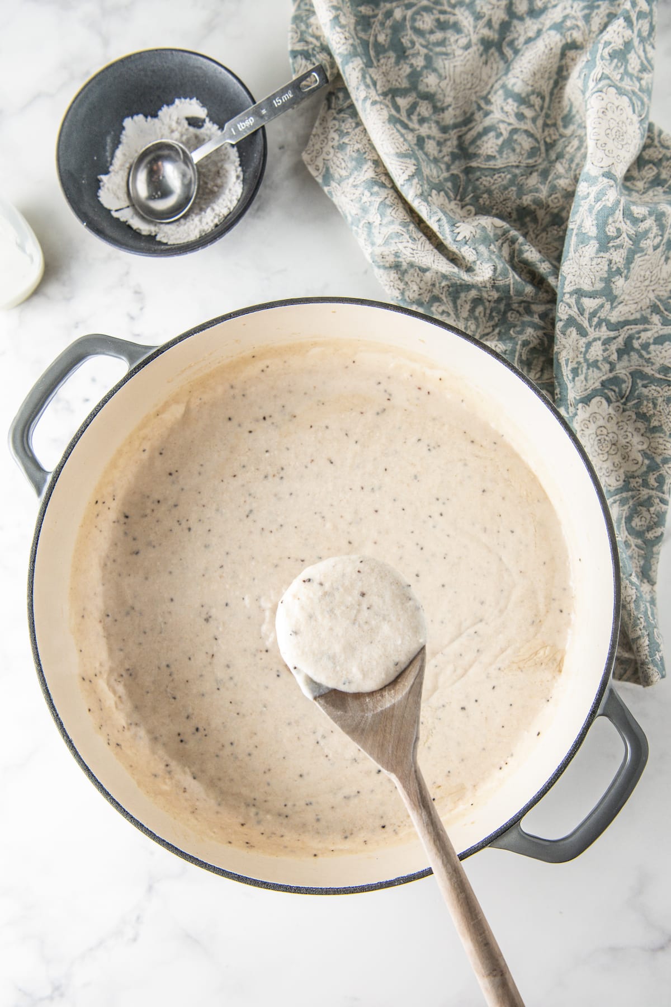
The direct distance between the small black ceramic bowl at pixel column 147, row 100 and the pot's right handle at pixel column 600, row 806 works out to 17.4 inches.
The segment joining the white enameled dutch oven at pixel column 518, row 429 and the metal measuring spoon at pixel column 178, row 165 has a length of 9.2 inches.
Judging by eye, the small black ceramic bowl is 23.0 inches from the camera.
